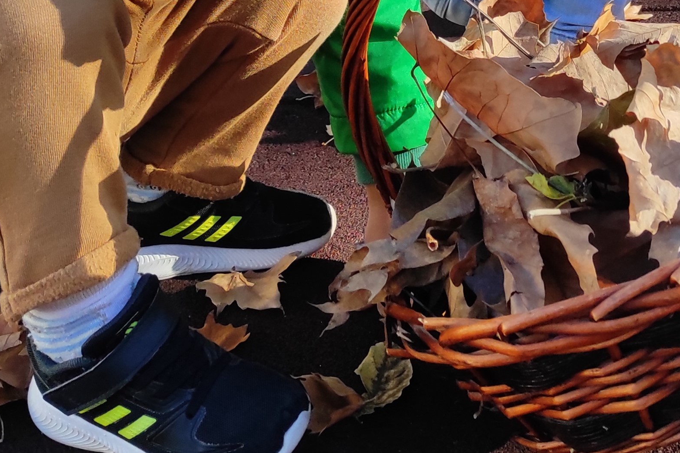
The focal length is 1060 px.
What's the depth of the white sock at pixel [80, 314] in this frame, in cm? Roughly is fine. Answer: Its depth is about 78 centimeters.
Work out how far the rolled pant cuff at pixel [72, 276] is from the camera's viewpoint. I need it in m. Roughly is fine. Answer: 0.74 meters.
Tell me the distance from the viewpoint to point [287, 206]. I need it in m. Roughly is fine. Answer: 1.08 meters from the camera.
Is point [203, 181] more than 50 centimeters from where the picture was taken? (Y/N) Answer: Y
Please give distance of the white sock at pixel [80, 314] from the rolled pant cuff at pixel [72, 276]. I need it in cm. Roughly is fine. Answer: 5 centimeters or so.
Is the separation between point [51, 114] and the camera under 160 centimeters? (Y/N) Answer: Y
